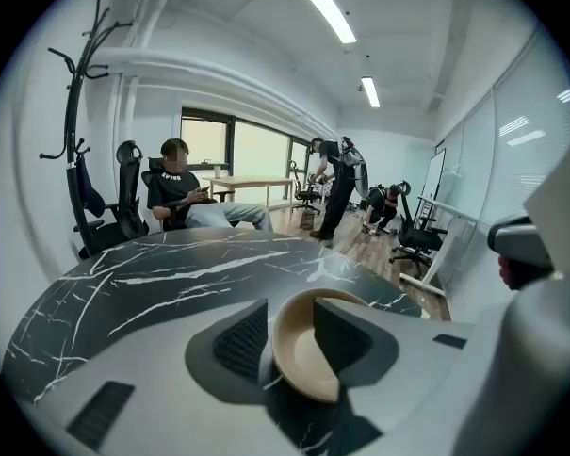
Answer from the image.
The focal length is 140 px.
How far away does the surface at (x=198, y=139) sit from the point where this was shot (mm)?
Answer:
Around 1823 mm
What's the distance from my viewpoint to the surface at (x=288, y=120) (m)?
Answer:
Around 2.577 m
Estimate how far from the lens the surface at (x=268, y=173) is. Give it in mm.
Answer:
Around 3158 mm
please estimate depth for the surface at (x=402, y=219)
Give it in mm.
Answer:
Around 1466 mm
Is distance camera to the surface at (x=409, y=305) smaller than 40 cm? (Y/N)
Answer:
Y
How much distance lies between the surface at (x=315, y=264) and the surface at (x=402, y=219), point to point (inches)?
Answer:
Around 72.0 in
